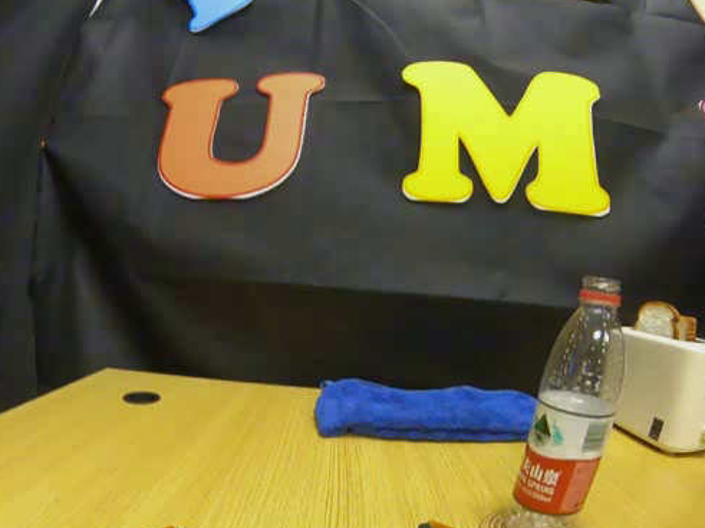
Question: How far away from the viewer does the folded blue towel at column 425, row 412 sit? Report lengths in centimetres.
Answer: 48.8cm

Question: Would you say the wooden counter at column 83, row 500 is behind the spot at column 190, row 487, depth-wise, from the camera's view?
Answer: Nope

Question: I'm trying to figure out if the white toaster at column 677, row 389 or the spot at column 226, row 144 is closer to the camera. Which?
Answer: The white toaster at column 677, row 389

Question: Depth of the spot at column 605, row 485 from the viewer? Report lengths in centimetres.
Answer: 34.5cm

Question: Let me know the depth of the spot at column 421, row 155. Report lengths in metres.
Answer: 0.693m

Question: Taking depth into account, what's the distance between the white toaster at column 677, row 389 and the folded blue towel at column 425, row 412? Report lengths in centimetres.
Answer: 31.7cm

